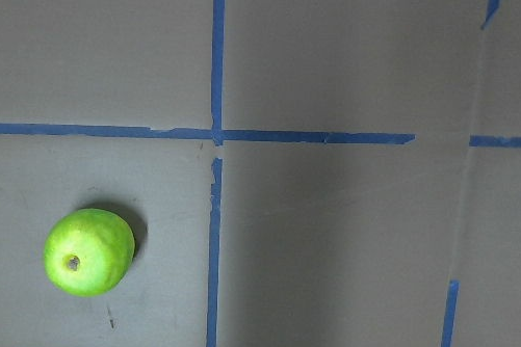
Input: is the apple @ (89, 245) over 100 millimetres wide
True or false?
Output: False
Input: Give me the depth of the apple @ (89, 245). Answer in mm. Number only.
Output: 405
